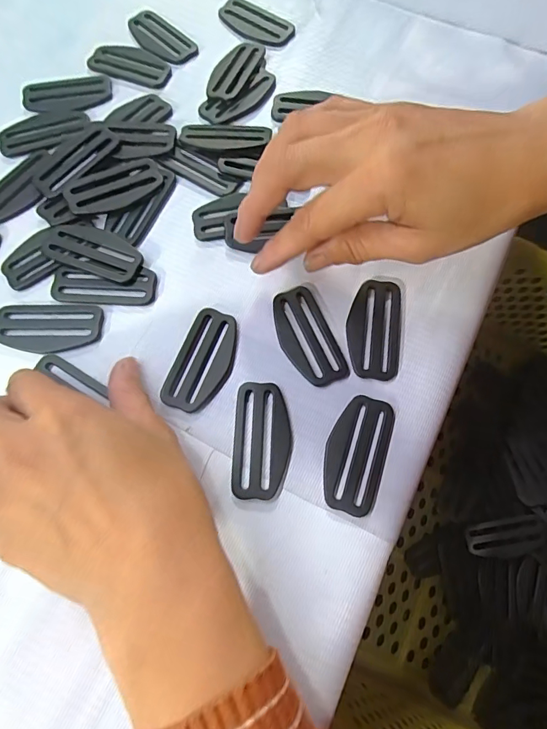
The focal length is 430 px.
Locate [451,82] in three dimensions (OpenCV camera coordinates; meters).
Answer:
(0.127, -0.201, 0.309)

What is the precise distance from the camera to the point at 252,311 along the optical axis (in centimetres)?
24.9

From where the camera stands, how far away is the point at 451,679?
0.33m

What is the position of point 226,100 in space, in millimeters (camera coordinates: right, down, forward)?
(-32, -179, 294)

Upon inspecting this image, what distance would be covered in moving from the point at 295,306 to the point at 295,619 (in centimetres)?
15.8

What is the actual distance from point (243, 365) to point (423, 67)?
263 mm

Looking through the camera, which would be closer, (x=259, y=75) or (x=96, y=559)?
(x=96, y=559)

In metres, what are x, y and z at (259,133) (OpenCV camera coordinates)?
(-0.009, -0.153, 0.286)

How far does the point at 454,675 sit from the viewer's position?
326 millimetres

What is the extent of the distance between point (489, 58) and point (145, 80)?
24.7 centimetres

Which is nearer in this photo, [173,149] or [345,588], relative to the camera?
[345,588]

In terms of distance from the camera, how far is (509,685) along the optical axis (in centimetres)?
32.4

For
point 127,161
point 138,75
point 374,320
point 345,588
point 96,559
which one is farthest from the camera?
point 138,75

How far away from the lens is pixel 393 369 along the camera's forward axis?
0.24 metres

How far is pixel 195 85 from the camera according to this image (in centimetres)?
30.3

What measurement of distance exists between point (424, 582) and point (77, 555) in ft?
0.94

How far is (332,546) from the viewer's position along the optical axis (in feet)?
0.68

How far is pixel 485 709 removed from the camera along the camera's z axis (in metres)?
0.32

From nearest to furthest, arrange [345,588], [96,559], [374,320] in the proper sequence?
[96,559]
[345,588]
[374,320]

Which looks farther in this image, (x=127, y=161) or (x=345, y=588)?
(x=127, y=161)

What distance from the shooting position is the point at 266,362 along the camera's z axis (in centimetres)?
24.1

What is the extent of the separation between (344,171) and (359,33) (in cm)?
22.0

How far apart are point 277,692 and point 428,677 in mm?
249
